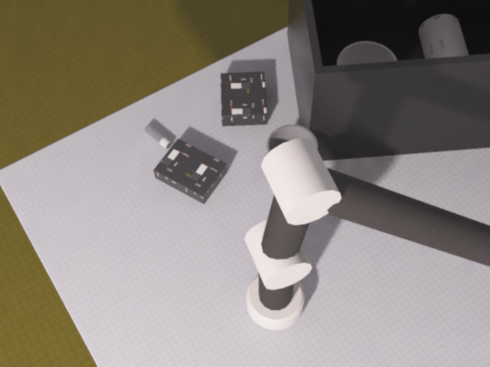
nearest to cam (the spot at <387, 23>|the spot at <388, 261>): spot at <388, 261>
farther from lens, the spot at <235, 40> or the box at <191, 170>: spot at <235, 40>
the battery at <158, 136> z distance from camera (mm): 1158
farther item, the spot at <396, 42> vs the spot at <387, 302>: spot at <396, 42>
